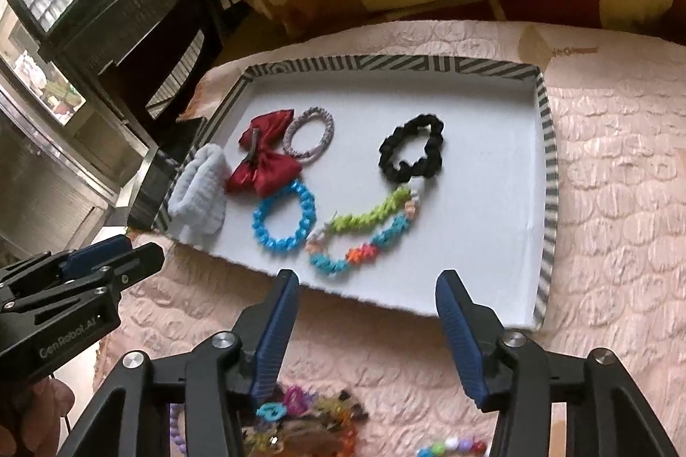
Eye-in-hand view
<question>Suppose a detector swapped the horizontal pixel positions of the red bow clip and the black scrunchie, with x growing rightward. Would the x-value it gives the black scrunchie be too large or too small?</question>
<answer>too small</answer>
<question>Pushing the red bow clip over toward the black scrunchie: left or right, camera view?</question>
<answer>right</answer>
